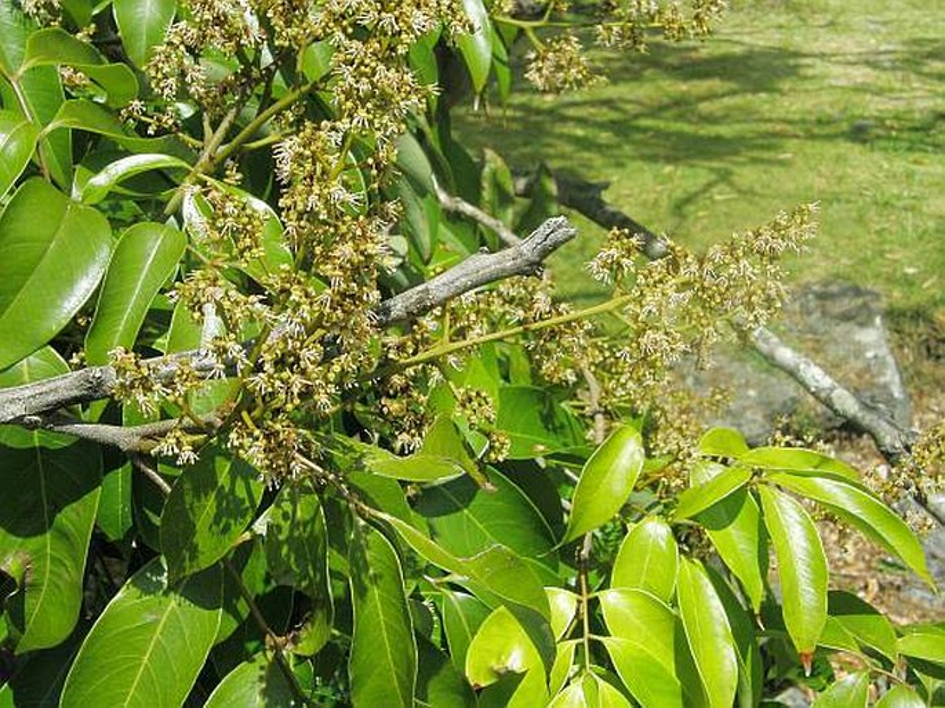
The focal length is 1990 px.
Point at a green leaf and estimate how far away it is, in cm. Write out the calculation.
Position in the image: (798, 567)
Edges: (782, 493), (813, 652)
Size in the image = √((813 - 782)² + (652 - 493)²) = 162 px
True size ≈ 9.7 cm
Distance from the camera = focal length · true size / size in the image = 1990 · 9.7 / 162 = 119.2 cm
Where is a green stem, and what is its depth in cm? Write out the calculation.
Position in the image: (506, 334)
Edges: (371, 376), (628, 298)
Size in the image = √((628 - 371)² + (376 - 298)²) = 269 px
True size ≈ 15.7 cm
Distance from the camera = focal length · true size / size in the image = 1990 · 15.7 / 269 = 116.1 cm
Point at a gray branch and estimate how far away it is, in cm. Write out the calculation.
Position in the image: (759, 336)
Edges: (519, 181), (908, 451)
Size in the image = √((908 - 519)² + (451 - 181)²) = 474 px
True size ≈ 42.4 cm
Distance from the camera = focal length · true size / size in the image = 1990 · 42.4 / 474 = 178.0 cm
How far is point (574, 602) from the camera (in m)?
1.240
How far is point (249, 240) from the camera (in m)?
1.101
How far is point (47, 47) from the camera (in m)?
1.237
